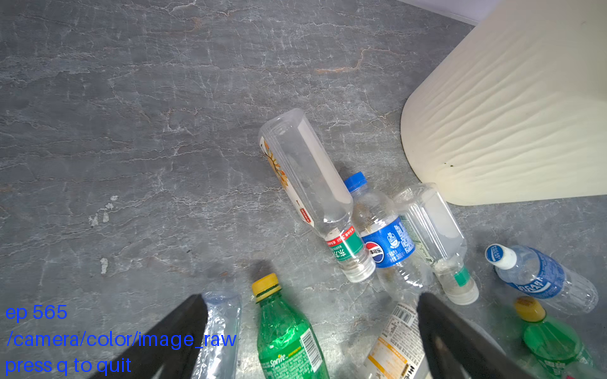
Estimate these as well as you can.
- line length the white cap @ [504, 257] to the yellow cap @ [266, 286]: 13.5 inches
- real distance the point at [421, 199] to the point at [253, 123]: 9.6 inches
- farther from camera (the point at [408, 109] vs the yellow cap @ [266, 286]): the point at [408, 109]
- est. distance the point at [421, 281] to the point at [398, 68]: 13.5 inches
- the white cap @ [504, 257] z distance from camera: 12.3 inches
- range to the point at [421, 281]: 9.9 inches
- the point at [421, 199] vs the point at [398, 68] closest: the point at [421, 199]
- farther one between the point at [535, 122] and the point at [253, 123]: the point at [253, 123]
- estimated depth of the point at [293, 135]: 9.4 inches
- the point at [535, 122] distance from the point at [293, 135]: 8.9 inches
